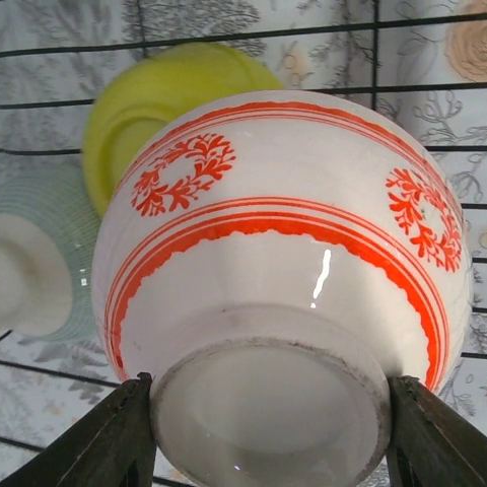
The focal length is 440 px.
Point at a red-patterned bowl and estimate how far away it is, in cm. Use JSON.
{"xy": [285, 264], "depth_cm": 8.8}
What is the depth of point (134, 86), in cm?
18.2
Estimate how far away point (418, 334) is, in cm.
9.5
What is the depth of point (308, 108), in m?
0.106
